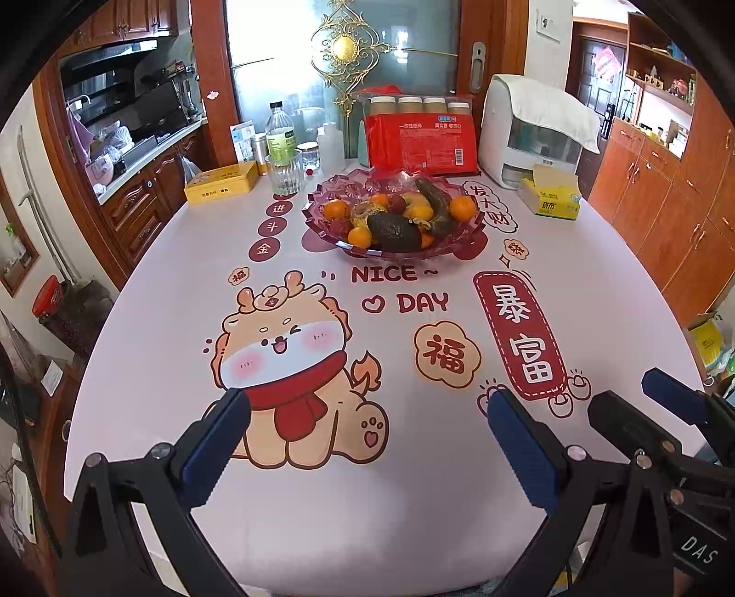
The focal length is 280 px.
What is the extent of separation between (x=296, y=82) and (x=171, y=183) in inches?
52.41

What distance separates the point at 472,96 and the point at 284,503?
868 mm

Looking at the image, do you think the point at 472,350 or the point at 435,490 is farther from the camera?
the point at 472,350

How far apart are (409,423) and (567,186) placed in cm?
63.7

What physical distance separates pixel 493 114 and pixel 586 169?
88.59 inches

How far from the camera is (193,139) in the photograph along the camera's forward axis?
1483mm

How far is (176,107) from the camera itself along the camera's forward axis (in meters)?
1.235

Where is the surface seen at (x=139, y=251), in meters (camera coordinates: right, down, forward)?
(-1.201, -0.317, 1.124)

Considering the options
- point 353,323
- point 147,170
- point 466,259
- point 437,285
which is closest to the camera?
point 353,323

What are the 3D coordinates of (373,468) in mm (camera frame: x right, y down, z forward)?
(8, 149, 240)

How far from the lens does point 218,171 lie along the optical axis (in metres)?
0.597

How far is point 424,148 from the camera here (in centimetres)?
54.7

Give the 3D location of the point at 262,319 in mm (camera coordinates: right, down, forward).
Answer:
(-135, 11, 353)

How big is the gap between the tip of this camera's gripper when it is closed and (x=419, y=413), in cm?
16.9

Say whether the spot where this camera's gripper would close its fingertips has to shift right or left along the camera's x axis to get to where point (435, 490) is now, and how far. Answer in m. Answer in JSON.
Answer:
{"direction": "right", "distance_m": 0.066}

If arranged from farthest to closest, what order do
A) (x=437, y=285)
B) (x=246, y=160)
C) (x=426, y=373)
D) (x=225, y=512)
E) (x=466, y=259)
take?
(x=246, y=160) > (x=466, y=259) > (x=437, y=285) > (x=426, y=373) > (x=225, y=512)

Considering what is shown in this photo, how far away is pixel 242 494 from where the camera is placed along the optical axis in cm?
21.7

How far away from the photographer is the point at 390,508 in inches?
8.43

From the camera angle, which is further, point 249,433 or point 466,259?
point 466,259

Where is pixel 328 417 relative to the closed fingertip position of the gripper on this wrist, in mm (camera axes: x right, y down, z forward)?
(-38, 73, 143)

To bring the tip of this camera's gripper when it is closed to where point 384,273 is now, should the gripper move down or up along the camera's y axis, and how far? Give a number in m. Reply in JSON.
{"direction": "up", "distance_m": 0.089}

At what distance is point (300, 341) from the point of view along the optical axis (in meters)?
0.332

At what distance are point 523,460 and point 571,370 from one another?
12.15 inches

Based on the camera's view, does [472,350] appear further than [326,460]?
Yes

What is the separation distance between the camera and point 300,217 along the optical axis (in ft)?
1.657

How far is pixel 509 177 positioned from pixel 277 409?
2.247 ft

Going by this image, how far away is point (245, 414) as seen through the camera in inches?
4.04
